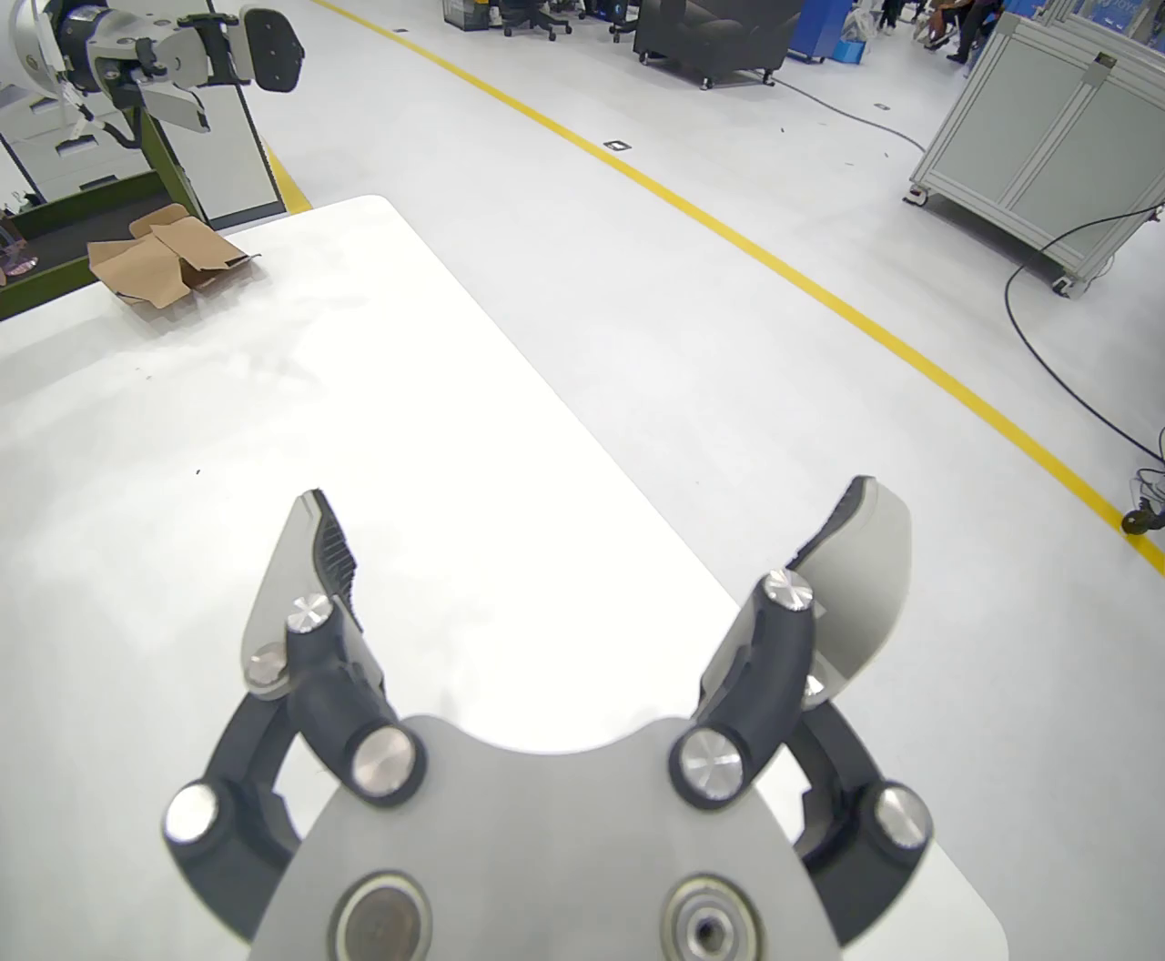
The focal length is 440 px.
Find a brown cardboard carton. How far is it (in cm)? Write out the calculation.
Position in the image: (176, 255)
Opposite edges: (107, 285), (214, 231)
Size in pixels = √((214 - 107)² + (285 - 231)²) = 120 px
Real size ≈ 13.5 cm
Distance from the camera = focal length × real size / size in pixels = 440 × 13.5 / 120 = 49.5 cm
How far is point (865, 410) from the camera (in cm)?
134.0
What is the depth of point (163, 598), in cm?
31.3
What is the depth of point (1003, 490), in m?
1.21
